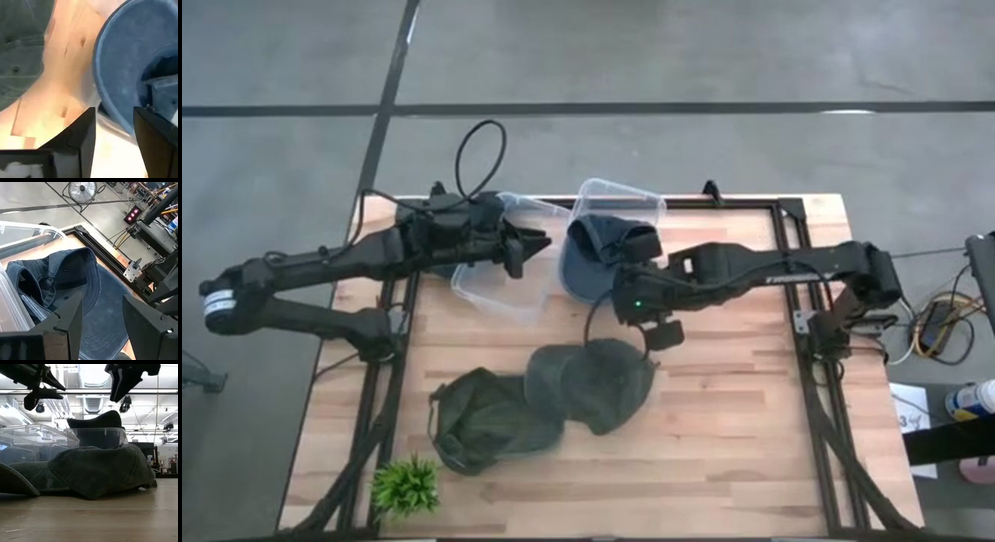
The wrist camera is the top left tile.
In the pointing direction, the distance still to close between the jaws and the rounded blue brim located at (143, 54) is 0.10 m.
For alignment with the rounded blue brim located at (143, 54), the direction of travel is right.
